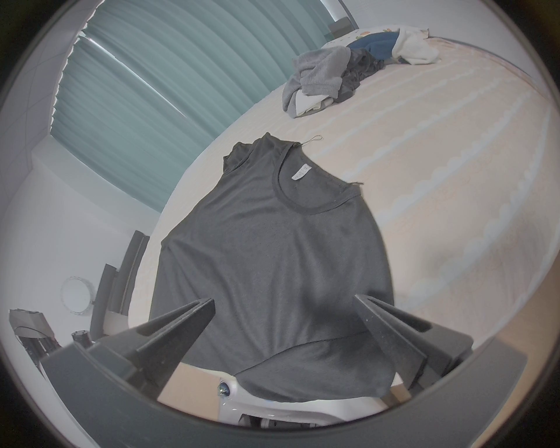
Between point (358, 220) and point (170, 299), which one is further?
point (170, 299)

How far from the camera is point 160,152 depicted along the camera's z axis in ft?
4.642

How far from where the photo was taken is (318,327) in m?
0.114

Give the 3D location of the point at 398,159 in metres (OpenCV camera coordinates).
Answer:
(0.142, -0.077, 0.142)

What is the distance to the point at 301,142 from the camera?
275mm

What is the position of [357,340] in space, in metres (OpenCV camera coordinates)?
(0.061, 0.091, 0.092)

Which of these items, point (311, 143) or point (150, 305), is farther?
point (150, 305)

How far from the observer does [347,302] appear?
0.112 meters

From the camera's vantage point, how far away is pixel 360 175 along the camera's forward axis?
0.167 m

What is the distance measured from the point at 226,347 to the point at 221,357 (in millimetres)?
20

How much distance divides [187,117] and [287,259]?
1.798 m

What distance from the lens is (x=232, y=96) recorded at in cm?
113.0

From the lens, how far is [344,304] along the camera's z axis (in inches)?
4.44

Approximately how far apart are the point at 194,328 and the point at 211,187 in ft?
1.530

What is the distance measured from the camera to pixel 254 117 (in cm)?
66.6

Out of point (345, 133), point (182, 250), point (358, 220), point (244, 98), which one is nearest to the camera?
point (358, 220)

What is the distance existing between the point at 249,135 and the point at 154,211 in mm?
2519

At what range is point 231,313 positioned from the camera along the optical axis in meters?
0.177

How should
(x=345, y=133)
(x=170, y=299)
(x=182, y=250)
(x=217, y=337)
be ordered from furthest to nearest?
(x=182, y=250)
(x=170, y=299)
(x=345, y=133)
(x=217, y=337)

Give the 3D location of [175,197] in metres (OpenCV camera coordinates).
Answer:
(-0.716, -0.181, 0.902)

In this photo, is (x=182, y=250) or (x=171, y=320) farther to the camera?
(x=182, y=250)

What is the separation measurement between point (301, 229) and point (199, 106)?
171.6cm

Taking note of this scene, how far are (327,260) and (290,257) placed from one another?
44 mm
